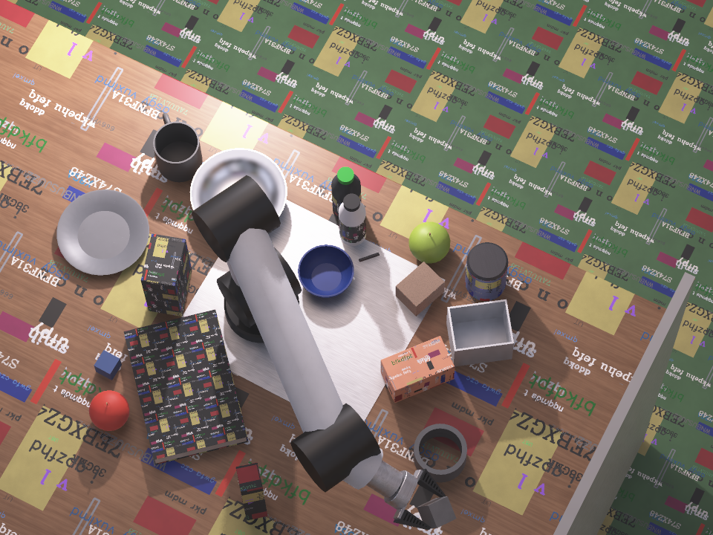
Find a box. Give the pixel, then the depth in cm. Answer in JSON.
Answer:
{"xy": [166, 275], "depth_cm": 433.6}

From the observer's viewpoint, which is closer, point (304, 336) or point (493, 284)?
point (304, 336)

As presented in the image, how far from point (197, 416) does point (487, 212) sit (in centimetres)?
121.5

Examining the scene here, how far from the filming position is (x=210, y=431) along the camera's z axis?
14.294 feet

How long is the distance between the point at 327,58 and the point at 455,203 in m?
0.453

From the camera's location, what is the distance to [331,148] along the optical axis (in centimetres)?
543.2

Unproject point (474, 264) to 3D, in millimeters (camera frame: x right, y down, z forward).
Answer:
(210, -6, 4383)

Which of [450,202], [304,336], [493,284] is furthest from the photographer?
[450,202]

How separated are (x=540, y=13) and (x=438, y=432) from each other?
1494 millimetres

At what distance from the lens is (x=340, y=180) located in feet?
14.421

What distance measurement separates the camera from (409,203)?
4.547 m

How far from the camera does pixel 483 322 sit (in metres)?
4.456

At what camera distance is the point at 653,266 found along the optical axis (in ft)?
17.455

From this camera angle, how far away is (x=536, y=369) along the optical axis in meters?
4.425

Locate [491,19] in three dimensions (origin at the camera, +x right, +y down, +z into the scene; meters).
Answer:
(0.304, -0.558, 5.544)

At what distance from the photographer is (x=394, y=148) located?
5.431 metres

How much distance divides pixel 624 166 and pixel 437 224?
1.045 meters

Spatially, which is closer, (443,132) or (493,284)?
(493,284)
